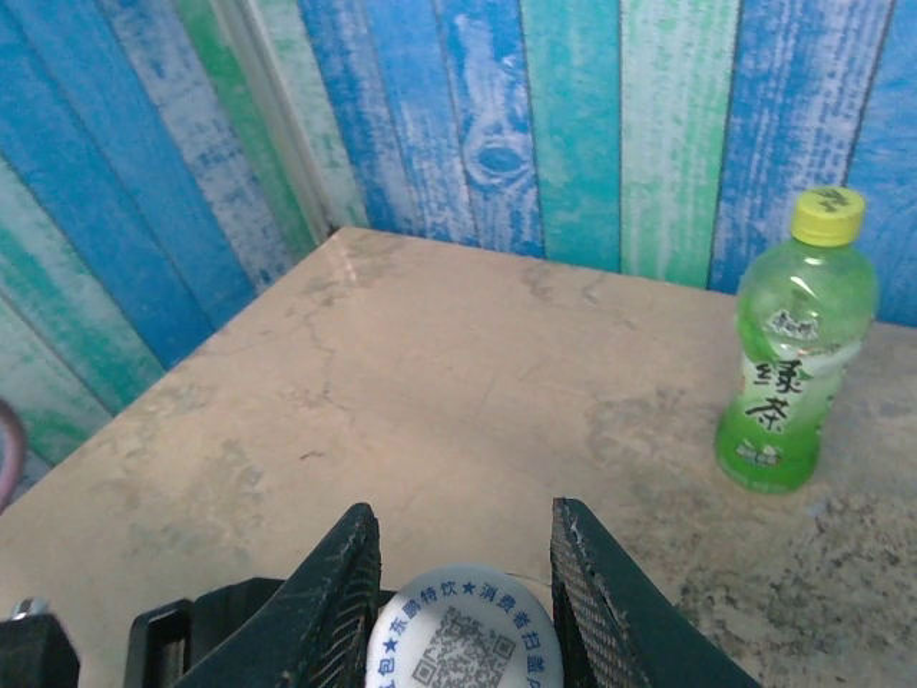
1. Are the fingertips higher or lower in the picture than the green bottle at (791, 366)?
lower
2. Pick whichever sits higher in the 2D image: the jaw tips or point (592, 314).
point (592, 314)
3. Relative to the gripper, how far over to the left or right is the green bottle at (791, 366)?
182 mm right
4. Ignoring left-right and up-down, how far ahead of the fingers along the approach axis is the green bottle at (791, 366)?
203 mm
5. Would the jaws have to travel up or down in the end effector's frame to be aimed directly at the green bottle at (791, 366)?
down
